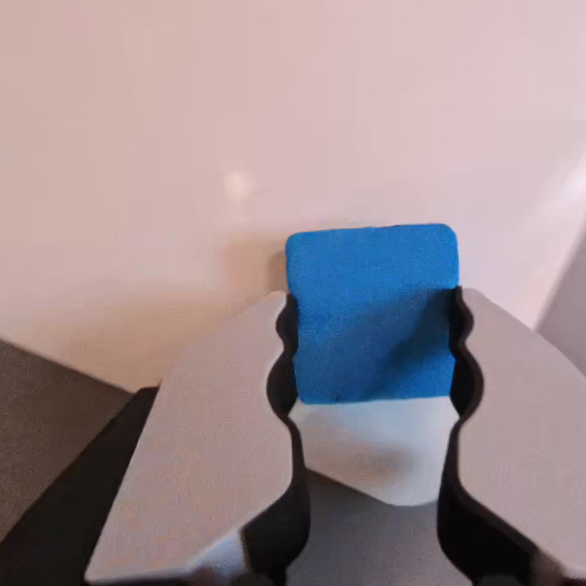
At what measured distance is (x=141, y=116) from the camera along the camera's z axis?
0.555 ft

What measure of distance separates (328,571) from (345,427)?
0.173ft

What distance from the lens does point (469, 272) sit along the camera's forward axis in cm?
15.0

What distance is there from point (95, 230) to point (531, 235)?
0.468 feet

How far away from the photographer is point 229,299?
166 millimetres

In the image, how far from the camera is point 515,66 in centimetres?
14.6

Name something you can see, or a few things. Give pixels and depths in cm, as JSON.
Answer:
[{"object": "whiteboard", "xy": [175, 36], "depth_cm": 16.6}, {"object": "blue eraser", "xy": [369, 314], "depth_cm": 13.3}]

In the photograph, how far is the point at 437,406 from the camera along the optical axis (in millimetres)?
153

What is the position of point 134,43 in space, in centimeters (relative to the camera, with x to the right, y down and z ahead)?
(-4.7, -7.7, 16.9)

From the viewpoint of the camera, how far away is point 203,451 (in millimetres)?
81

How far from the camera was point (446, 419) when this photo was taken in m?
0.15

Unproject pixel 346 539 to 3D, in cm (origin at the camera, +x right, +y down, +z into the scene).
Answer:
(2.0, 8.7, 16.0)

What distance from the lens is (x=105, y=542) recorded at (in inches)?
2.68
